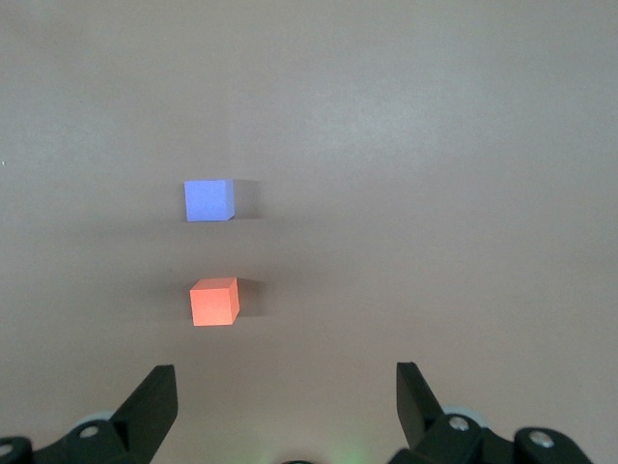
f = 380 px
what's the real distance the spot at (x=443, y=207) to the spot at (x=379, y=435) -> 43.6cm.
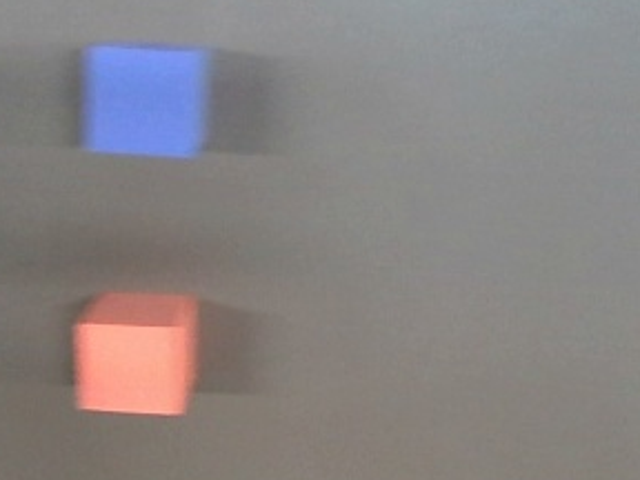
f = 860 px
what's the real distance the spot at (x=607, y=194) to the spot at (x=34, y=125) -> 37.0cm.
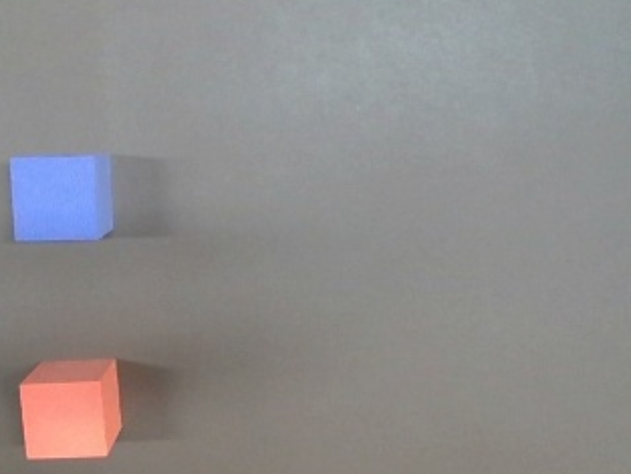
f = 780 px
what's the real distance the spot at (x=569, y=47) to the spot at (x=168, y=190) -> 32.5cm.
